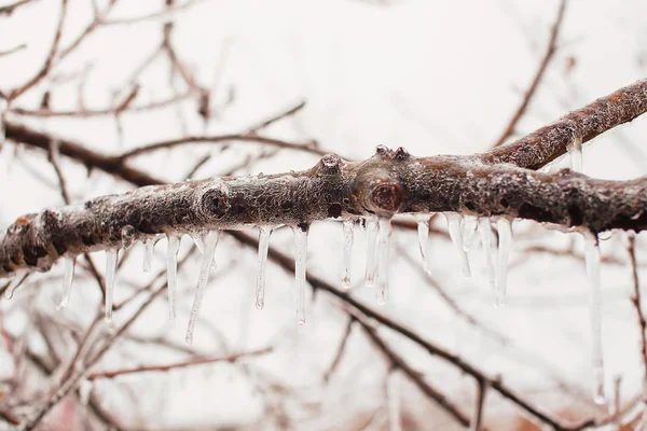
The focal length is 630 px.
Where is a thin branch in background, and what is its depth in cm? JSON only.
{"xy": [176, 364], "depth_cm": 36.6}
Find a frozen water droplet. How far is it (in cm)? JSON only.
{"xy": [594, 314], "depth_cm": 20.5}
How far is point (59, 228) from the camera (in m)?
0.283
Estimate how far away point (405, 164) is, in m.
0.221
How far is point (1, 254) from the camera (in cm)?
30.1
